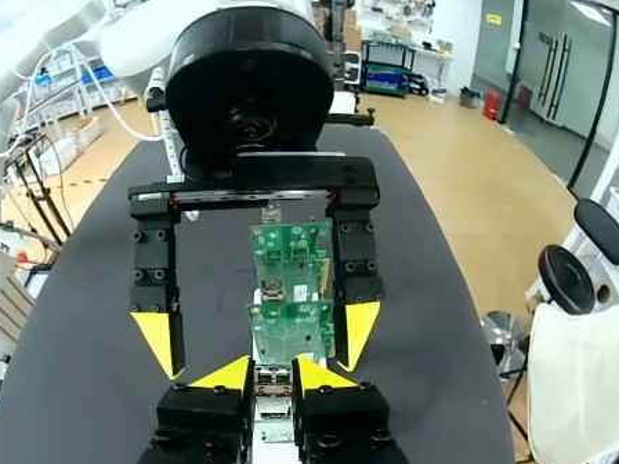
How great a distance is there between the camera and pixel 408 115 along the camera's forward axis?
2.885 m

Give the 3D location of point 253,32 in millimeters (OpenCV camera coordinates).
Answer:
(-17, -68, 81)

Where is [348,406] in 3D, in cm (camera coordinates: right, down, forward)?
(1.2, 5.0, 7.2)

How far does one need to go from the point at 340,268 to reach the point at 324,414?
0.087 metres

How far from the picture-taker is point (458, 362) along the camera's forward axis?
29.4 centimetres

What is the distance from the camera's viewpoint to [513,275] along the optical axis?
1.356 meters

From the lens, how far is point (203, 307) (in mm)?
339

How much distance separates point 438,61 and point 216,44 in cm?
446.2

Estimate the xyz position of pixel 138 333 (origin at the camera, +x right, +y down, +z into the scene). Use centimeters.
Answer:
(-21.0, 12.4, 30.1)

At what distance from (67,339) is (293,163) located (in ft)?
1.268

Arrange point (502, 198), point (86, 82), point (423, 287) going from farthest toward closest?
point (86, 82) > point (502, 198) > point (423, 287)

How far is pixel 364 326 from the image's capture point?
0.466 feet

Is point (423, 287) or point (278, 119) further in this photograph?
point (423, 287)

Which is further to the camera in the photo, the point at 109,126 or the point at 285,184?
the point at 109,126

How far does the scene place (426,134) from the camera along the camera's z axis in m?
2.547

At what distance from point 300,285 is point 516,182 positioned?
8.642ft

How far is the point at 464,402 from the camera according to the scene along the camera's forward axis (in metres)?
0.255

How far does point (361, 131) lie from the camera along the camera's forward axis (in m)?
0.731

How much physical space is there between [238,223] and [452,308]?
1.133 ft

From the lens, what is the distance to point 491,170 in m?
2.179

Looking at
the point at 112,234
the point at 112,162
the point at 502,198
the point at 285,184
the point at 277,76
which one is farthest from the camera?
the point at 112,162

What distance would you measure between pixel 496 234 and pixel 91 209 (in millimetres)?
1981

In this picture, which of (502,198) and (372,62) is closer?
(502,198)
